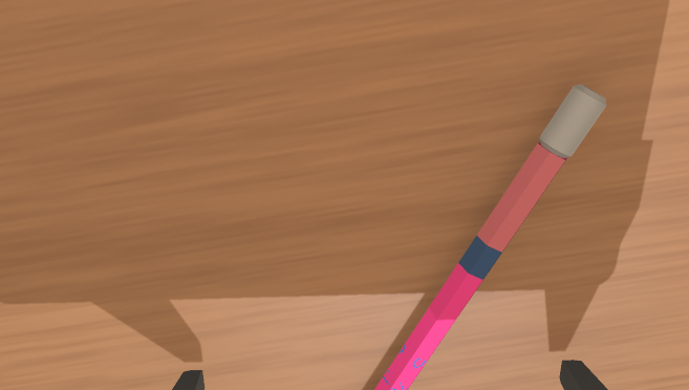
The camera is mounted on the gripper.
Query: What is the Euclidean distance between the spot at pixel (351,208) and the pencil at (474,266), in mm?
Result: about 29 mm
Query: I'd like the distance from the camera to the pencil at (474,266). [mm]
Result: about 130 mm
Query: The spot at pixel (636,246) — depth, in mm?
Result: about 137 mm
